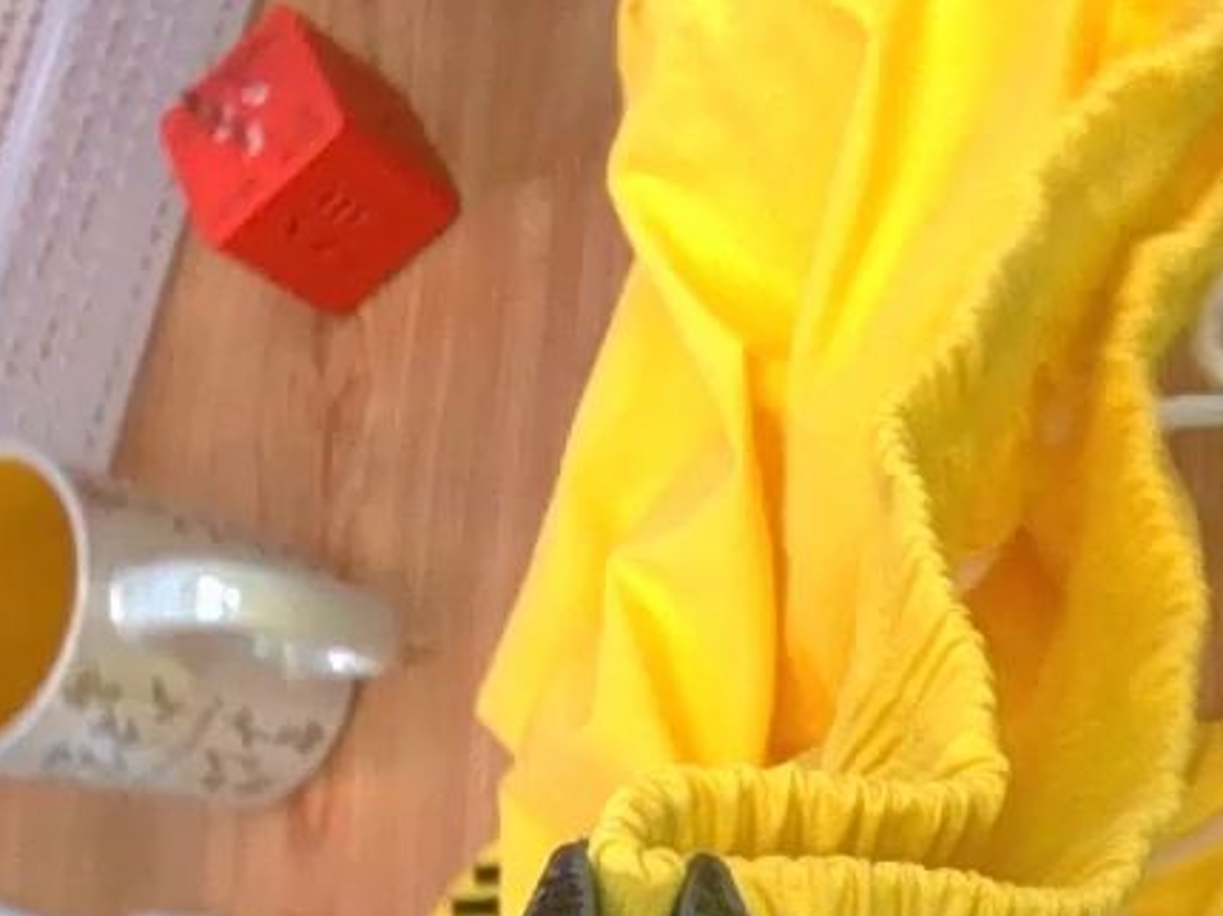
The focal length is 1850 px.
How much jaw opening does the red cube require?
Maybe 7.9 centimeters.

From this vantage point, how far off is the red cube?
54.2 centimeters from the camera.

If you stretched a string from the mug @ column 118, row 652 straight to the red cube @ column 305, row 169, how long would it be?
My estimate is 15.9 centimeters.

